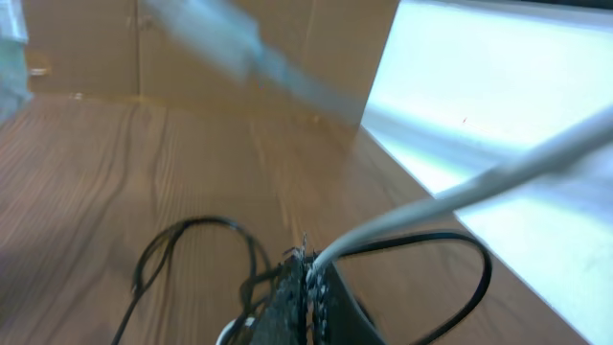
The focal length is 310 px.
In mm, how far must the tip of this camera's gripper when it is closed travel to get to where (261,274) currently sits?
303

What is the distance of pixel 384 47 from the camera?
2.761ft

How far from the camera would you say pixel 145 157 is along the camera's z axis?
0.54 m

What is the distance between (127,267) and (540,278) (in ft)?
1.84

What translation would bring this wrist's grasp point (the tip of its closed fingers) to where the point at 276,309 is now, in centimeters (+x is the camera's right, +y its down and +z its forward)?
(-0.5, -0.6, -3.0)

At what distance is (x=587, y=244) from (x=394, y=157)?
0.43m

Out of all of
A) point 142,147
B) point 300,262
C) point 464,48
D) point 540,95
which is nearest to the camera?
point 300,262

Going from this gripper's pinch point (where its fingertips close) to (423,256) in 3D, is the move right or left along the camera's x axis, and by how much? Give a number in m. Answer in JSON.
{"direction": "right", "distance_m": 0.185}

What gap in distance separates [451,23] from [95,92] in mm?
796

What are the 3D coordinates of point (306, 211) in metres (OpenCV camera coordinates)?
(0.004, 0.067, 0.511)

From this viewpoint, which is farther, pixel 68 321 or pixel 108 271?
pixel 108 271

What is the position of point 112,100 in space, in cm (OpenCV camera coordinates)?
(-44.0, -16.2, 70.9)

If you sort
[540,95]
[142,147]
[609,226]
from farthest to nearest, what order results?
[142,147]
[540,95]
[609,226]

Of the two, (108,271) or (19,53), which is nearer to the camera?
(108,271)

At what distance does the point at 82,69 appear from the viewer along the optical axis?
26.39 inches

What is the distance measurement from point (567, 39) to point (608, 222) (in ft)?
0.86

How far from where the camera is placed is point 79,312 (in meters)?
0.29

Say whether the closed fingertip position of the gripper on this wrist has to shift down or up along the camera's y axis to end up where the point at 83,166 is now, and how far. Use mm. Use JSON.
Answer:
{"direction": "up", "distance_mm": 42}

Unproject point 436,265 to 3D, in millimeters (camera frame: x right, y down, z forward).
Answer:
(199, 143, 463)

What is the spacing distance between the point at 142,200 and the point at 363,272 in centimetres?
32.8

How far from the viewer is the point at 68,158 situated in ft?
1.61

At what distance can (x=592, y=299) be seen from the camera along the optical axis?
0.40 m

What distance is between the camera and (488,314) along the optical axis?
404 mm

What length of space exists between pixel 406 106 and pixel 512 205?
1.137 feet

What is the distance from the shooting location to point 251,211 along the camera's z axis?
1.573 ft

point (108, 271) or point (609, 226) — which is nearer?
point (108, 271)

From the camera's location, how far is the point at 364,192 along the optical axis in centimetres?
60.6
